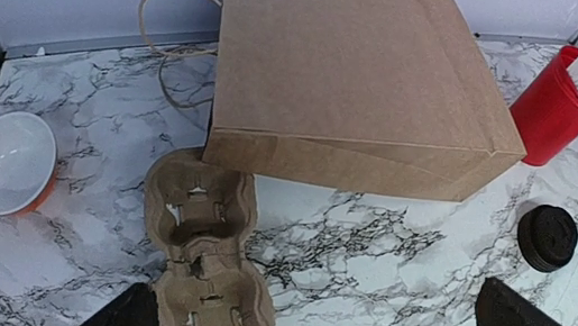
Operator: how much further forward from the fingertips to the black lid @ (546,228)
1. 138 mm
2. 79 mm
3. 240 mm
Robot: 3
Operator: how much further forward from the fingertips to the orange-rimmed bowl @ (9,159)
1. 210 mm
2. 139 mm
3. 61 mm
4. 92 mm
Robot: 1
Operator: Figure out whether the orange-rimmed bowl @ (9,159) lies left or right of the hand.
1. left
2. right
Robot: 1
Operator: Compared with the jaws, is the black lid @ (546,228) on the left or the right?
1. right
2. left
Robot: 1
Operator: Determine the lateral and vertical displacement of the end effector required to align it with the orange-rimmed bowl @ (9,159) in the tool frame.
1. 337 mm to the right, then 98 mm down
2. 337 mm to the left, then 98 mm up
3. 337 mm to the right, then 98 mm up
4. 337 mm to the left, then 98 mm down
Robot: 4
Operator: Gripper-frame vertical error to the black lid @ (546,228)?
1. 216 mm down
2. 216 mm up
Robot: 1
